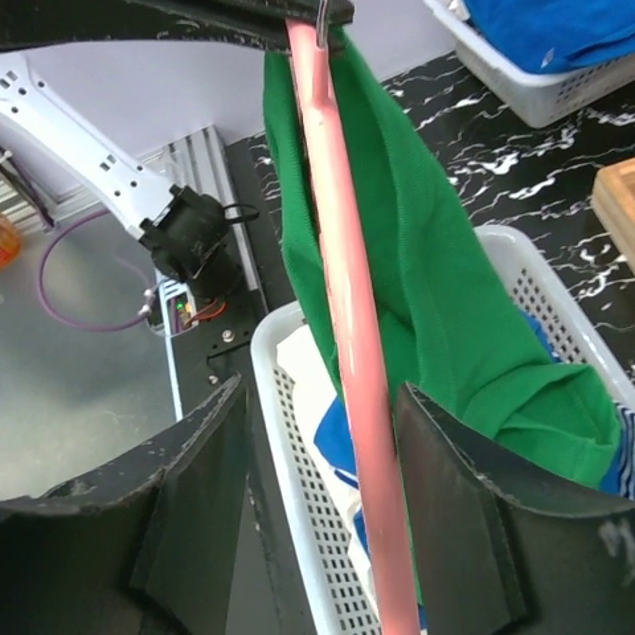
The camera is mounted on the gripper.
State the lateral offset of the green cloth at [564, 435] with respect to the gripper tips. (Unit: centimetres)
right by 14.4 cm
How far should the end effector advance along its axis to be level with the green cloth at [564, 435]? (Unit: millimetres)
63 mm
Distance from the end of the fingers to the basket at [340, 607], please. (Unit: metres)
0.288 m
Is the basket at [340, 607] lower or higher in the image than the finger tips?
lower
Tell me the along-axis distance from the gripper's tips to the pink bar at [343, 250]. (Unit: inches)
1.1 in
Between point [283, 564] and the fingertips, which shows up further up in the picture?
the fingertips
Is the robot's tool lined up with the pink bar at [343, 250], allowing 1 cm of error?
nope
